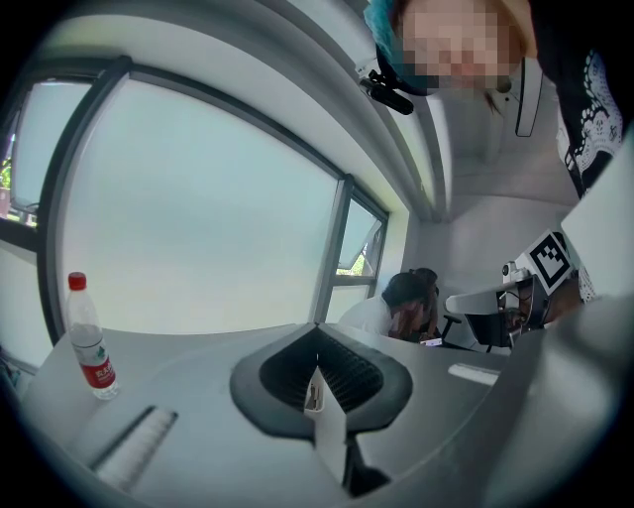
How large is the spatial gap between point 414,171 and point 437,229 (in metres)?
1.50

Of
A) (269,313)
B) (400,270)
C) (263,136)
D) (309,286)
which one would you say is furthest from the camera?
(400,270)

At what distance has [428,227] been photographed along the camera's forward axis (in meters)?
2.23

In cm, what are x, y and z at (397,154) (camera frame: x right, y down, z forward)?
(67.6, -82.3, 103.9)

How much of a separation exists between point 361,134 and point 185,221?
3.639 ft

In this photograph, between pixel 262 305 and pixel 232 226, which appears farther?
pixel 262 305

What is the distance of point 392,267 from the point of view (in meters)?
1.70

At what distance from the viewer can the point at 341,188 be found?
1204 mm

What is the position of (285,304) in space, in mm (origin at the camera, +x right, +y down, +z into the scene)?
(-225, 372, 1024)

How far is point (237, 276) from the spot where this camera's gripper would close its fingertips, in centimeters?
80.1

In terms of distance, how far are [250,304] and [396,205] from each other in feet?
5.64

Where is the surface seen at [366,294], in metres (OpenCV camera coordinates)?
(0.642, 0.555, 1.879)

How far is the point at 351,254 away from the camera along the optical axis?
1.83 meters

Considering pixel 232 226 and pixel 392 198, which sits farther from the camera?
pixel 392 198

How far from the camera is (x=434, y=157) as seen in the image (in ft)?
3.30

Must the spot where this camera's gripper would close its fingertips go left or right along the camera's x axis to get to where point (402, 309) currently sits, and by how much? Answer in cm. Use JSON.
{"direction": "right", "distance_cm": 56.3}

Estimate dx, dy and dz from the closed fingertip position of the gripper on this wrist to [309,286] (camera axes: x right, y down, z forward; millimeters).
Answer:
(-69, 217, 1053)

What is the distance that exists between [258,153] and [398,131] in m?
0.95

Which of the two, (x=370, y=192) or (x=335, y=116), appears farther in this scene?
(x=370, y=192)

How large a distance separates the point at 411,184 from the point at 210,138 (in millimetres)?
1795

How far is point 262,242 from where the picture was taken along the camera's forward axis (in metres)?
0.85

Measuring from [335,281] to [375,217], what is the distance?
40.08 inches

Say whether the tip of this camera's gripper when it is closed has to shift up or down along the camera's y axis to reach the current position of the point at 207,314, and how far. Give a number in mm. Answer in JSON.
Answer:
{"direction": "down", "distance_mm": 279}

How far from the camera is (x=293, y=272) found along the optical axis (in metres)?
1.04

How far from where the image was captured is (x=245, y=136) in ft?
2.19

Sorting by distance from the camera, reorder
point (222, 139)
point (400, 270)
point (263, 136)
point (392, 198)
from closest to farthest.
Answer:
point (222, 139) < point (263, 136) < point (392, 198) < point (400, 270)

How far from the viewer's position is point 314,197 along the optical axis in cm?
108.5
